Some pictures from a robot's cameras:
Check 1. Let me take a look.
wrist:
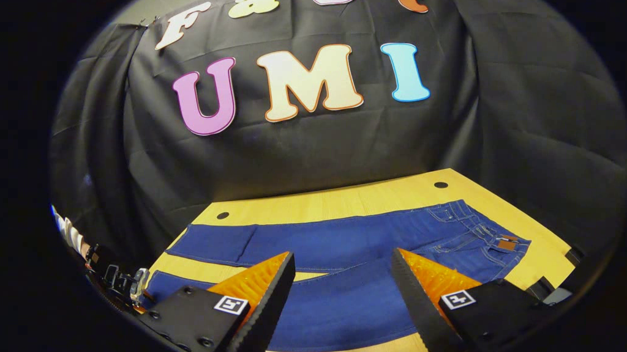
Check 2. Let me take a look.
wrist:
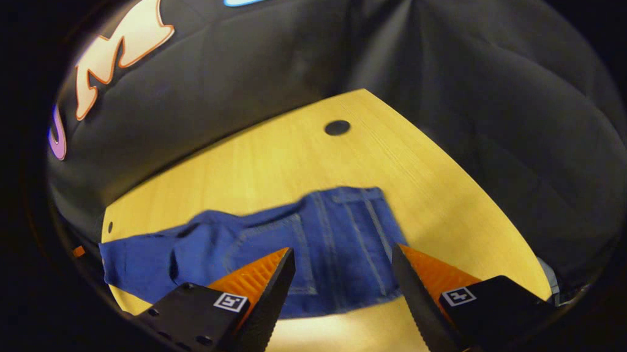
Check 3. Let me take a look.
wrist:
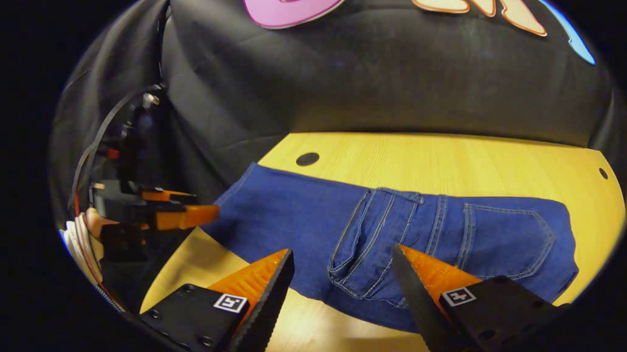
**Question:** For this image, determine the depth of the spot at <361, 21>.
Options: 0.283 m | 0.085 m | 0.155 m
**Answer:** 0.283 m

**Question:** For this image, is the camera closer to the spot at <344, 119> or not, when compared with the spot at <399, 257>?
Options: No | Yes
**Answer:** No

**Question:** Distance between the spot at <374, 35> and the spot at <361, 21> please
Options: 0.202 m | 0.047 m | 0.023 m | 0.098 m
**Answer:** 0.047 m

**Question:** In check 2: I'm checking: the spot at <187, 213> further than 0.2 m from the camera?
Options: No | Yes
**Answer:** Yes

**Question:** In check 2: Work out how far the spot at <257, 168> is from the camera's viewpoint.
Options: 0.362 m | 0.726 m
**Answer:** 0.362 m

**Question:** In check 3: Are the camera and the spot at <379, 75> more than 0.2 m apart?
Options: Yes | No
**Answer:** Yes

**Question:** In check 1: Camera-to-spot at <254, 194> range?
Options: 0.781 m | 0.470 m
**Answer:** 0.781 m

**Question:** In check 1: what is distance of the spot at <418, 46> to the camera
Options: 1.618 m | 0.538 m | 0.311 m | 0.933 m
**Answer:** 0.538 m

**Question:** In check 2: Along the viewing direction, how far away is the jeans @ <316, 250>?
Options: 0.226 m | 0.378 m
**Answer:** 0.226 m

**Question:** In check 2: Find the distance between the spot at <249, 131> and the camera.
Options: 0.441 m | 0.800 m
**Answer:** 0.441 m

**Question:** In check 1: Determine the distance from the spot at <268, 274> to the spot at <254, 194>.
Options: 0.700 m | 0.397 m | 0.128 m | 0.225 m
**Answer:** 0.700 m

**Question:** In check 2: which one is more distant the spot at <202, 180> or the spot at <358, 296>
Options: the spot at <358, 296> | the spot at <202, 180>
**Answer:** the spot at <202, 180>

